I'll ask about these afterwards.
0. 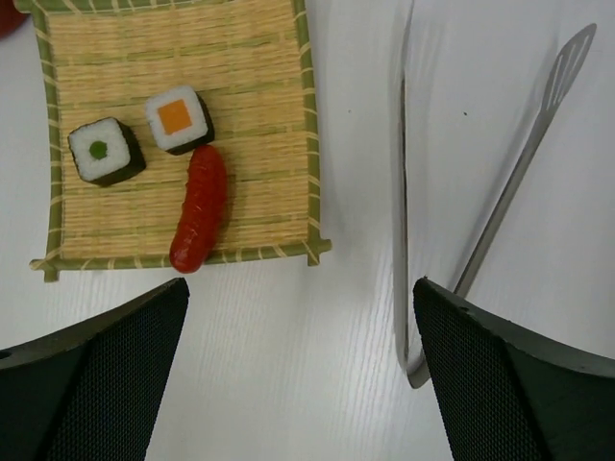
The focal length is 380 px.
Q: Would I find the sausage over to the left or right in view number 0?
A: left
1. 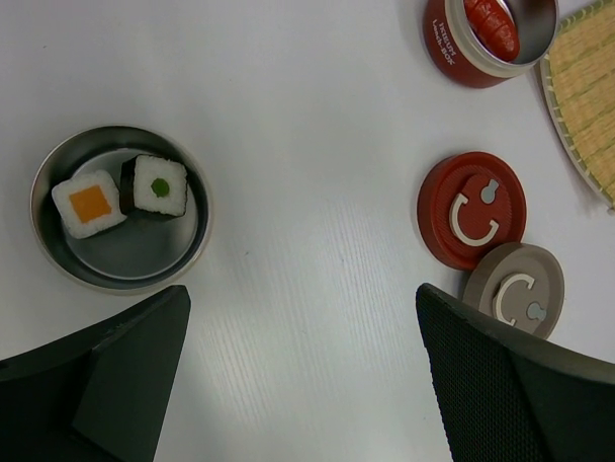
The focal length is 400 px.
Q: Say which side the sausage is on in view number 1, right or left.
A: right
